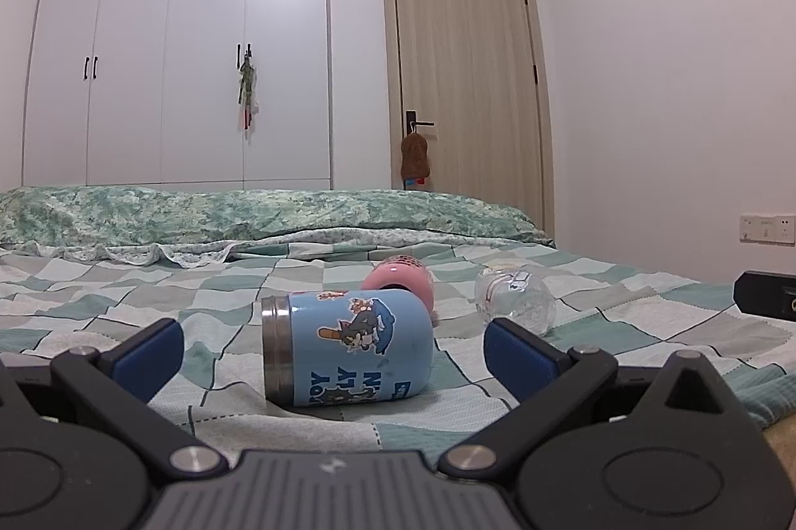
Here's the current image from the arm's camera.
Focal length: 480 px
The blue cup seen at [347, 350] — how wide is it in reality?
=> about 0.076m
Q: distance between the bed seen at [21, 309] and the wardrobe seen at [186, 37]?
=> about 2.045m
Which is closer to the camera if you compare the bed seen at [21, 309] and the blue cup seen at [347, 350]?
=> the blue cup
